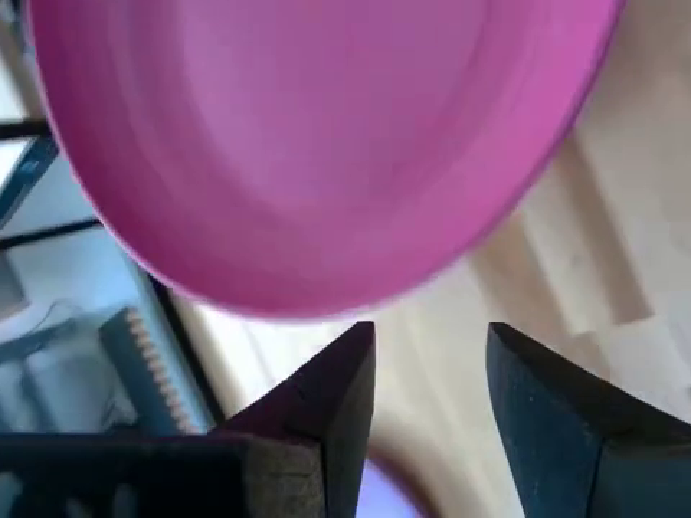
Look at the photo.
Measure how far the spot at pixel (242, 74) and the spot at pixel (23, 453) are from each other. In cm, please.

15.3 cm.

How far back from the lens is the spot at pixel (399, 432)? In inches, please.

13.9 in.

